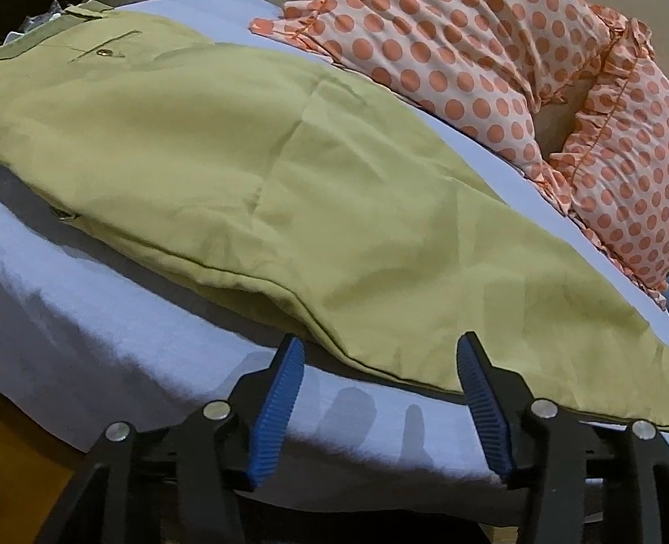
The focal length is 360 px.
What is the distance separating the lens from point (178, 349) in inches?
4.60

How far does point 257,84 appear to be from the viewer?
19.5cm

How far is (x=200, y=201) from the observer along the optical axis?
0.135 metres

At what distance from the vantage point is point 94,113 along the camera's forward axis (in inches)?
4.67

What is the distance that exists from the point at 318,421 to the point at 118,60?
0.225m

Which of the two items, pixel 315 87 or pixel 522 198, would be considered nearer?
pixel 315 87

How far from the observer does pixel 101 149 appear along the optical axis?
119mm

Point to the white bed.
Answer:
(65, 316)

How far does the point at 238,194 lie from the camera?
0.513ft

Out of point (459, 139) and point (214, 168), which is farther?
point (459, 139)

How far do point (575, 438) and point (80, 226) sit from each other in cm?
16.4

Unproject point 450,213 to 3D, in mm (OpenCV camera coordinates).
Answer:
(89, -45, 258)

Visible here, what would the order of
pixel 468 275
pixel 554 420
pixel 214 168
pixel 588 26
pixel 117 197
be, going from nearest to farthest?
pixel 554 420 → pixel 117 197 → pixel 214 168 → pixel 468 275 → pixel 588 26

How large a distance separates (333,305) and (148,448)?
101 millimetres

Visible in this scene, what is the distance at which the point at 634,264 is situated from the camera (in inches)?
19.76

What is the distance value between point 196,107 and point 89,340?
0.391 ft

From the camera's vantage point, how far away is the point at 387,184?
23.5 centimetres

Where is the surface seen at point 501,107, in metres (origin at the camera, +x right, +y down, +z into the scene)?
(0.232, -0.235, 0.424)
